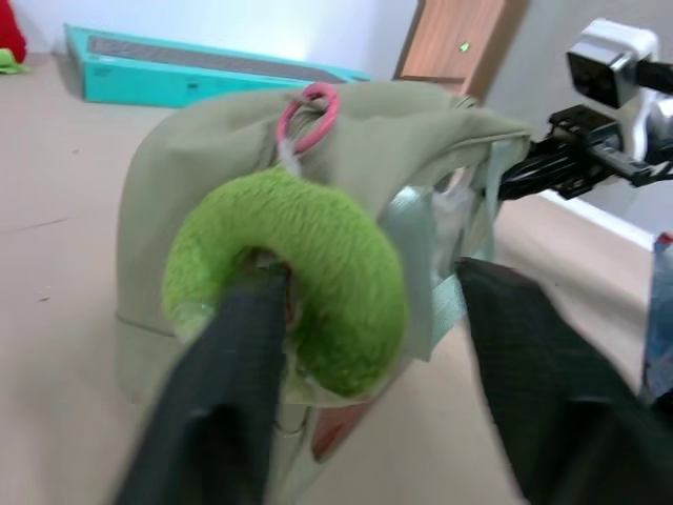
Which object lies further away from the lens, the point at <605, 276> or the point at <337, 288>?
The point at <605, 276>
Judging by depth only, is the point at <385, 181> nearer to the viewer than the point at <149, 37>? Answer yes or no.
Yes
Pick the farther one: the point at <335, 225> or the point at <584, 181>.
The point at <584, 181>
